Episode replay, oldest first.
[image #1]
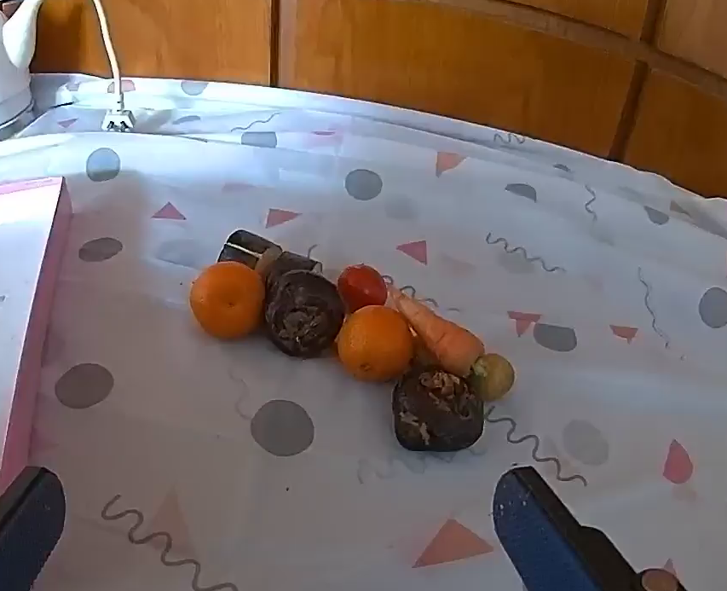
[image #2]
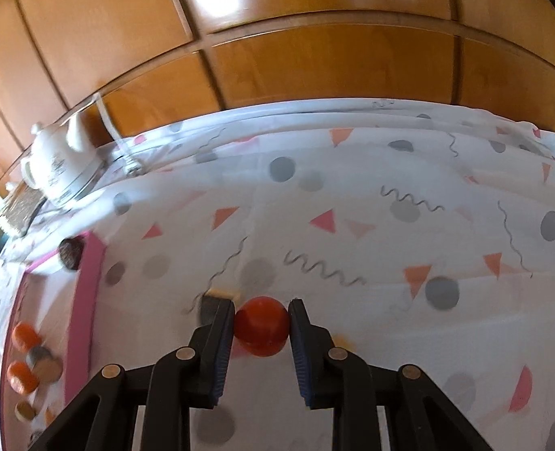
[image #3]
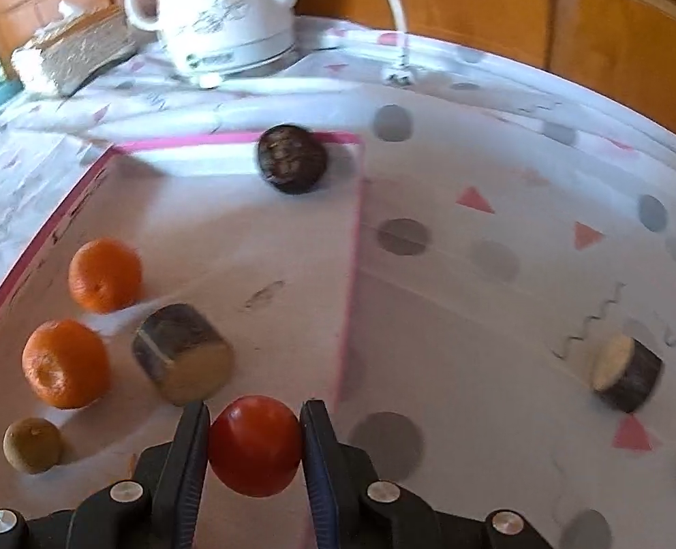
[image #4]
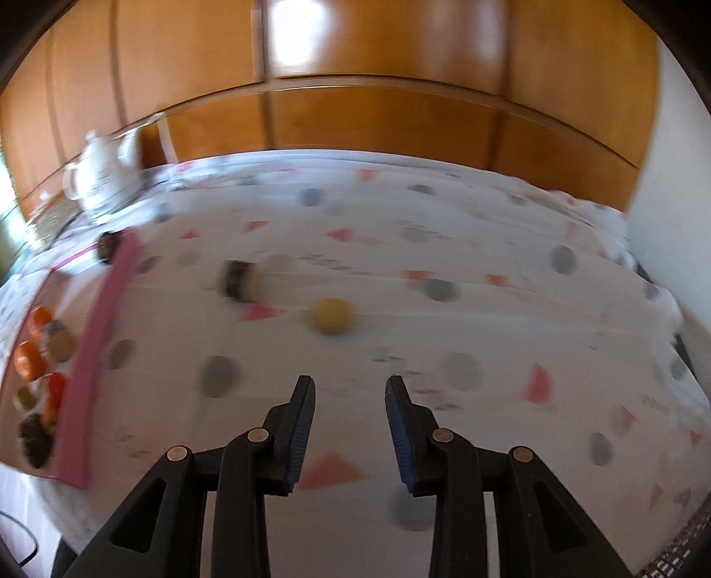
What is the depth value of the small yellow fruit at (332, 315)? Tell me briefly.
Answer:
18.7 cm, roughly.
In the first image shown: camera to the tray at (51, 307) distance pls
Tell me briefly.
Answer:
26.8 cm from the camera.
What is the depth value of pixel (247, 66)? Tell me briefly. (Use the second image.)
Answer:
Roughly 32.3 cm.
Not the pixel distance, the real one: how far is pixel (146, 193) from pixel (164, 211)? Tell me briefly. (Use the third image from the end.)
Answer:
Around 4.5 cm, point to point.
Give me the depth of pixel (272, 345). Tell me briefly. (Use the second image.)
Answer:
It's about 9.9 cm away.
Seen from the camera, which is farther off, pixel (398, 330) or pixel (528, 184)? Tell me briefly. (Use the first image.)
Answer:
The more distant is pixel (528, 184).
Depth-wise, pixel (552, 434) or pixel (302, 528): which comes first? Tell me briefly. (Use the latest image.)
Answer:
The closer one is pixel (302, 528).
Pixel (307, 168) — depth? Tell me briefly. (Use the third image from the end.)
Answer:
About 26.7 cm.
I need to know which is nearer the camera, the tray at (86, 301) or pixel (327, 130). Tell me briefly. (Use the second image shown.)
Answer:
The tray at (86, 301) sits closer.
